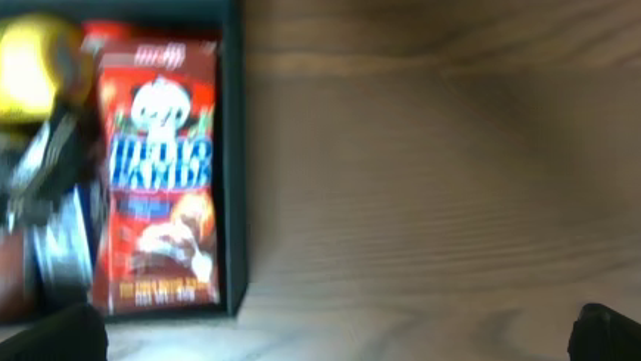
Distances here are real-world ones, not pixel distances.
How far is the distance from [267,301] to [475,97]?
8.47 inches

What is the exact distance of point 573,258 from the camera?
360mm

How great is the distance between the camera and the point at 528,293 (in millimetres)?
357

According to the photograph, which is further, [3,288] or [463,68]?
[463,68]

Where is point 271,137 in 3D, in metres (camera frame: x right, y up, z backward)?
(-0.035, 0.031, -0.347)

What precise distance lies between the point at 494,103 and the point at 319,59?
5.40 inches

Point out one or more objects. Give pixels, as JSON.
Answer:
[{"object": "container", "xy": [235, 127]}]

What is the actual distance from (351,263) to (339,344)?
5.9 centimetres

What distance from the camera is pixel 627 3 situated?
368mm

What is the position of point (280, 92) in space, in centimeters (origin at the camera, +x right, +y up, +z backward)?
(-2.9, 6.4, -34.8)

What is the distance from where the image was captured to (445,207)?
35.4cm

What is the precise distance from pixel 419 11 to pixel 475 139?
0.348ft

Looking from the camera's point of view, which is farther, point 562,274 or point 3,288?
point 562,274

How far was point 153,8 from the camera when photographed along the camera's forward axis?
268mm

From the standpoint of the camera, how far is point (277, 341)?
343 mm

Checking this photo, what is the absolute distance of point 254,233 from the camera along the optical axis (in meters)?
0.34

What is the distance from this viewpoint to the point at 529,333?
14.02 inches
